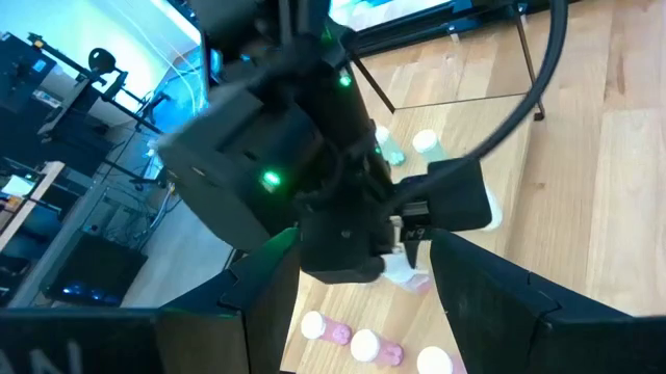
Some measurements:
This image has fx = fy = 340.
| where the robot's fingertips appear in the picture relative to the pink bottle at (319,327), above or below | Above |
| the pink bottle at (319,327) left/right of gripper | Left |
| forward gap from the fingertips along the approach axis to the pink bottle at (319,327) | 0.178m |
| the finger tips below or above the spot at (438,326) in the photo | Above |
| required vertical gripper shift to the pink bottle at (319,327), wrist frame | 0.195m down |
